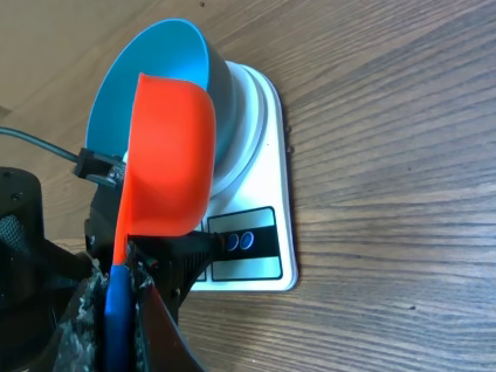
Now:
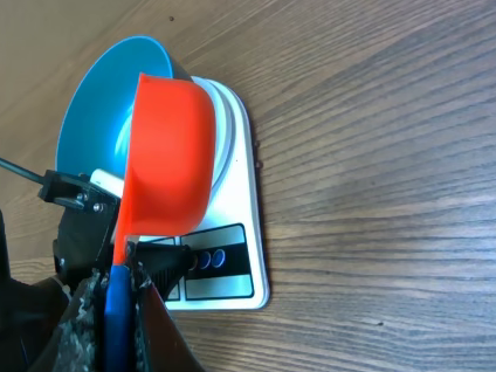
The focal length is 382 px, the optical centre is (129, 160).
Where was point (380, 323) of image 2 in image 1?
[413, 307]
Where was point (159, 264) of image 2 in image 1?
[186, 248]
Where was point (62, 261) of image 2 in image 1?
[93, 238]
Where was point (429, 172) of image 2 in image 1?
[471, 158]
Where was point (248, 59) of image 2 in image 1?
[281, 44]
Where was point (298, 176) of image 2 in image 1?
[331, 161]
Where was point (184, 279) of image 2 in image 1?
[210, 261]
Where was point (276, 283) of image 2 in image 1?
[305, 266]
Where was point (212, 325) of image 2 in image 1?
[237, 306]
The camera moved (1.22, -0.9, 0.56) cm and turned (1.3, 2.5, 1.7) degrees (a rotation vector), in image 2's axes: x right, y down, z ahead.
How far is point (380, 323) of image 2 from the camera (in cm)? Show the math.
Same point in image 1: (413, 307)
Lens distortion: small
Without the rotation = (413, 307) rotated by (-1.3, -2.5, -1.7) degrees = (394, 304)
Shift in y = 304 - 323 = -19 px
Pixels from centre = 304 - 160 = 144 px
Depth = (focal length * move down - pixels from centre * move ahead) / shift = (382 * (-0.9) - 144 * 0.56) / (-19) = (-343.8 - 80.64) / (-19) = -424.44 / (-19) = 22.3 cm
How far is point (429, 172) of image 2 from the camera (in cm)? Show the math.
Same point in image 1: (471, 158)
Lens distortion: small
Without the rotation = (471, 158) rotated by (-1.3, -2.5, -1.7) degrees = (442, 157)
Shift in y = 157 - 172 = -15 px
Pixels from centre = 157 - 160 = -3 px
Depth = (focal length * move down - pixels from centre * move ahead) / shift = (382 * (-0.9) - (-3) * 0.56) / (-15) = (-343.8 - (-1.68)) / (-15) = -342.12 / (-15) = 22.8 cm
